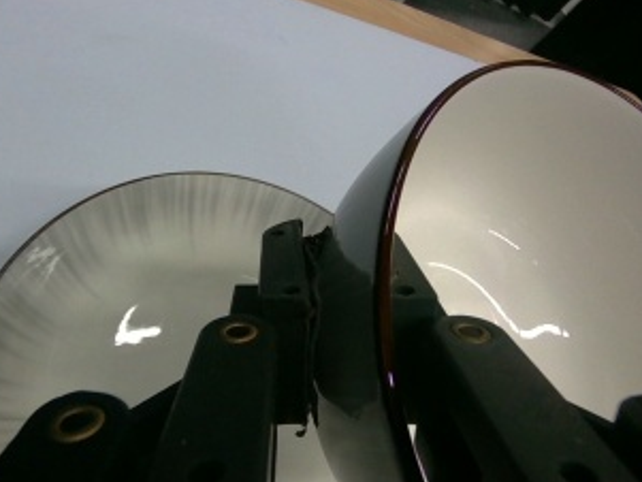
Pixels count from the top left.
<question>Estimate how far from the lens the spot at (576, 355) is.</question>
<answer>about 6.7 inches</answer>
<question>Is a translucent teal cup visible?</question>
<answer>no</answer>
<question>depth from camera for the spot at (43, 24)</question>
<answer>about 9.1 inches</answer>
<question>Tell me the distance from the camera to the tilted white bowl seen at (568, 286).</question>
<answer>about 6.8 inches</answer>
